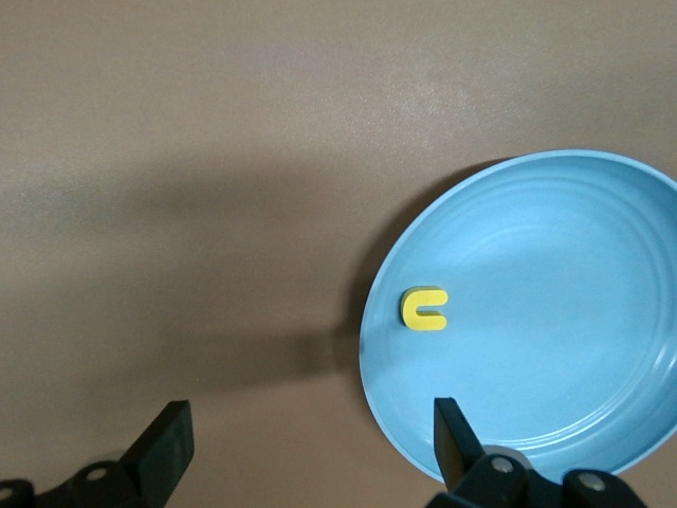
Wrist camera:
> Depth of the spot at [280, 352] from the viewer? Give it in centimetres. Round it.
about 23 cm
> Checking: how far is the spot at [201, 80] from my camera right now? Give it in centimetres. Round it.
about 20 cm
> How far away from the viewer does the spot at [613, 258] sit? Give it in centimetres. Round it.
about 22 cm
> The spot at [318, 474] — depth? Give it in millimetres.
about 255 mm
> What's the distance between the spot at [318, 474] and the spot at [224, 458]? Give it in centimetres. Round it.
about 6 cm
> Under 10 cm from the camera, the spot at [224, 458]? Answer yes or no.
no
